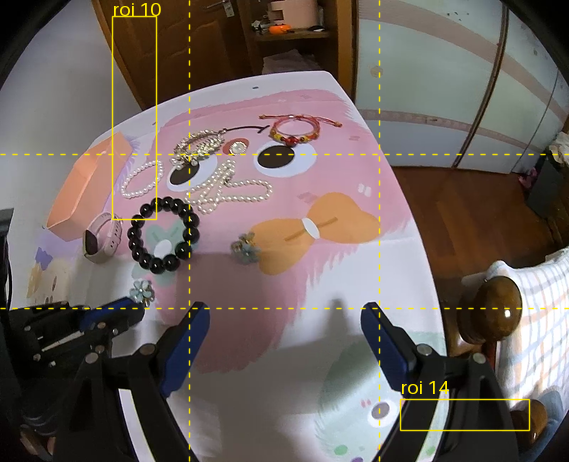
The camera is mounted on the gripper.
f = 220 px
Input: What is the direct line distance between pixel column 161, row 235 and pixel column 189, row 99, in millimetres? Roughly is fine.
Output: 351 mm
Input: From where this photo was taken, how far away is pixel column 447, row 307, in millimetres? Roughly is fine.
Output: 316 mm
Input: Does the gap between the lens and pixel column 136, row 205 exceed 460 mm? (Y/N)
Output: N
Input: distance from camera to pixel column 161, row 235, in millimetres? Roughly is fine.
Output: 193 mm
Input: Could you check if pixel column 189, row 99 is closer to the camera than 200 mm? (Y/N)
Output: N
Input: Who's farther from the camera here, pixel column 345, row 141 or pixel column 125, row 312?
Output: pixel column 345, row 141
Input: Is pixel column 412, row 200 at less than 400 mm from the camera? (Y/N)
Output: N
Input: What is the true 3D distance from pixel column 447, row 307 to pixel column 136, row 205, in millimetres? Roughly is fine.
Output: 529 mm
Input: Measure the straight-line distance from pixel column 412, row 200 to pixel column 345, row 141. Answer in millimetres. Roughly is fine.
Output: 947 mm
